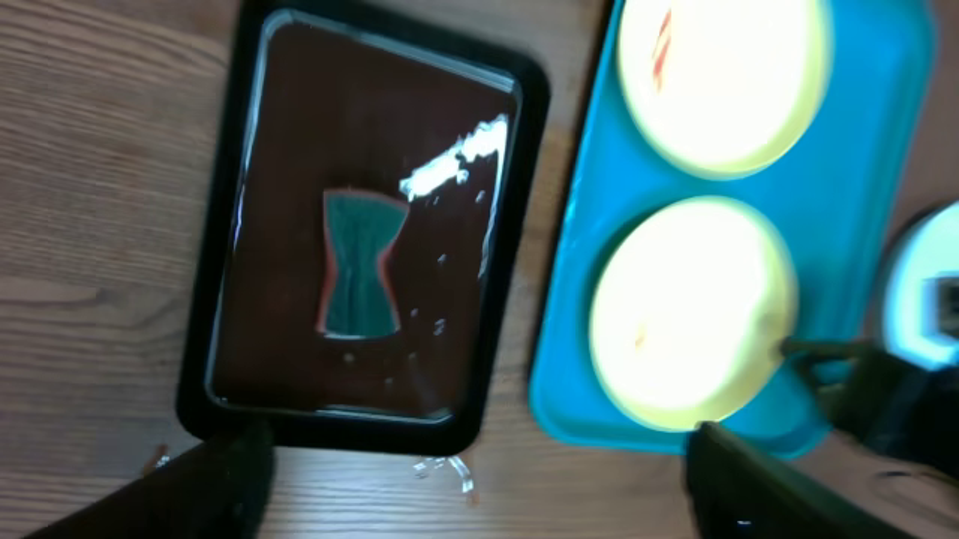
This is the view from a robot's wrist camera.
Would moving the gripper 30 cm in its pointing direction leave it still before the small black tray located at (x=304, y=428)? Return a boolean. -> false
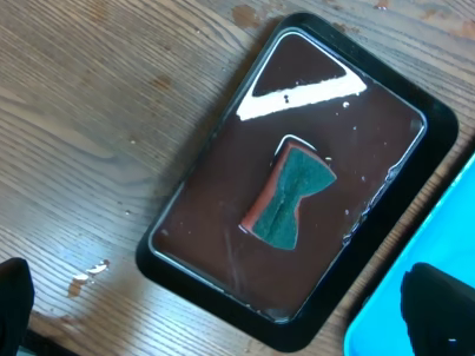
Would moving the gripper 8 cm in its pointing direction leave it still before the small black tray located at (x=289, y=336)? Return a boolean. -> true
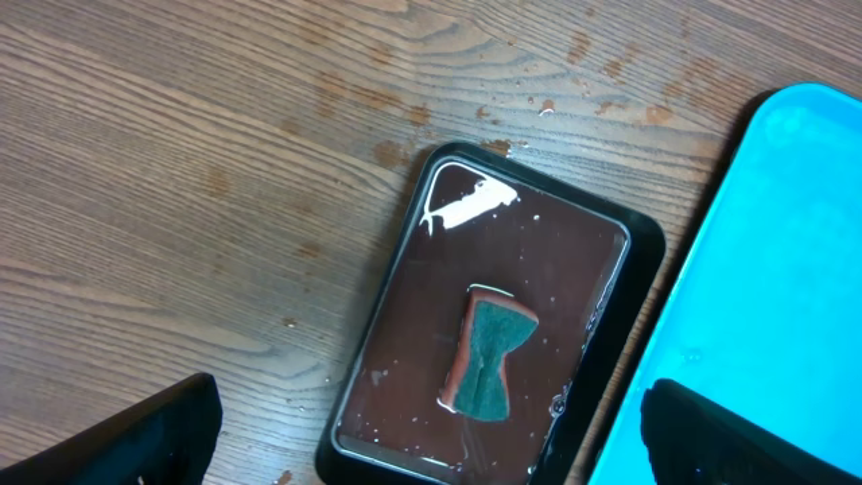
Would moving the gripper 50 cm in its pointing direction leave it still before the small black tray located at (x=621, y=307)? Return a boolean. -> false
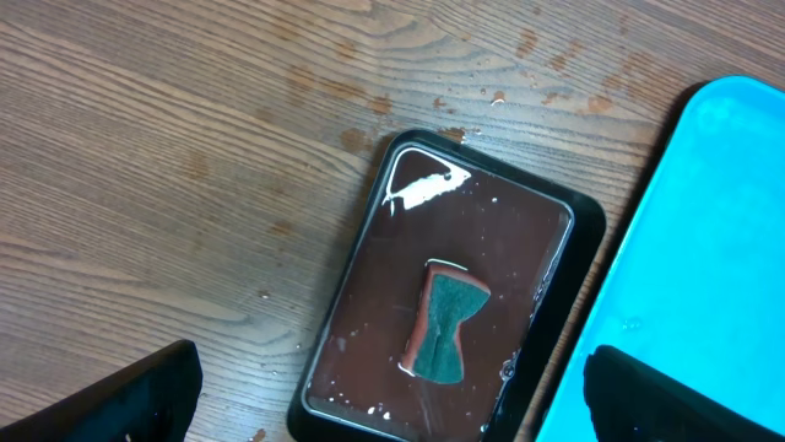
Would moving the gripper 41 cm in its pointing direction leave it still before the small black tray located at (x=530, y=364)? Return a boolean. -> false
